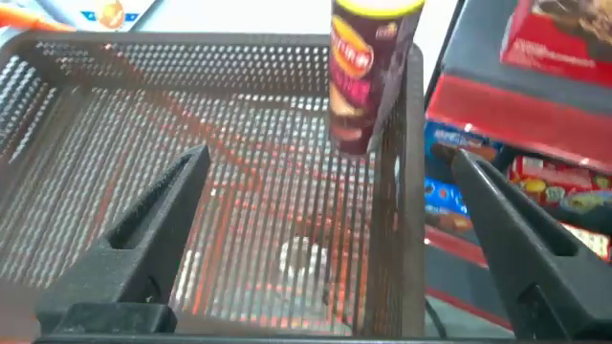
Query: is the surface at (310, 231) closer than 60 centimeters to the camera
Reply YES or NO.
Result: YES
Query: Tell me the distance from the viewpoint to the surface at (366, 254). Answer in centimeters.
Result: Around 33.9 centimeters
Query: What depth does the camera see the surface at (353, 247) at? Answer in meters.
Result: Around 0.345 meters
